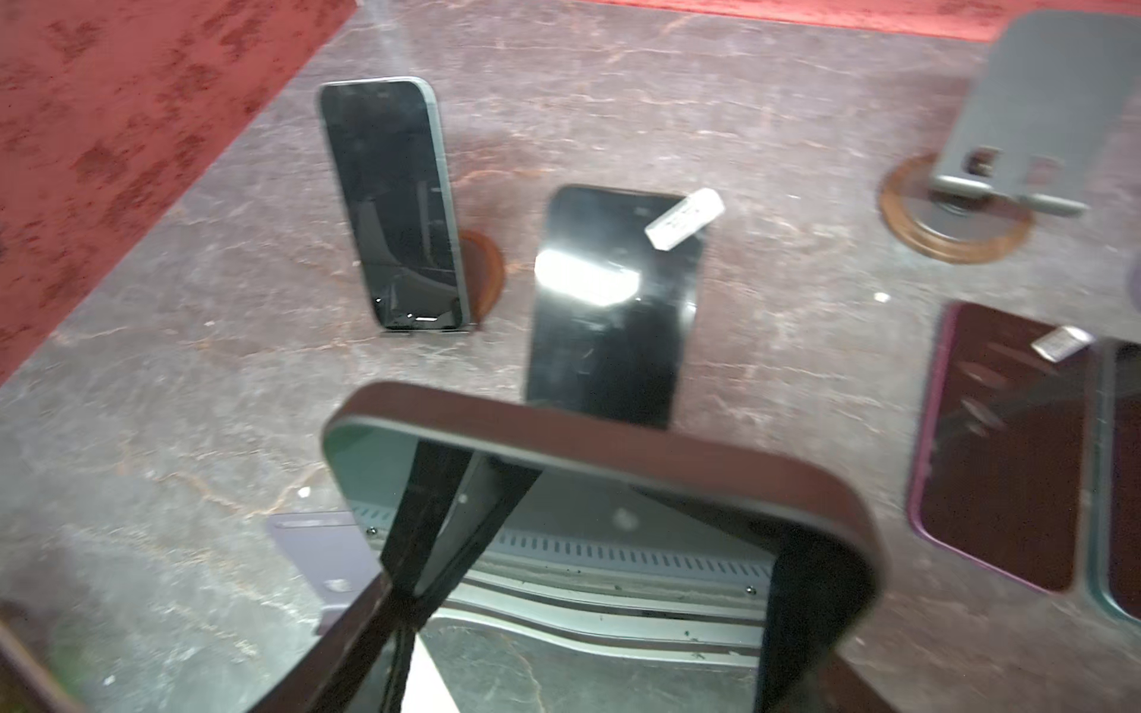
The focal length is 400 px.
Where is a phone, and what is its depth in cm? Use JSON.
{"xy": [378, 114], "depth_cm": 23.4}
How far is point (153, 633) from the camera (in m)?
0.257
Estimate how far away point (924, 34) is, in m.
0.392
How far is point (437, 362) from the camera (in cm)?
30.6
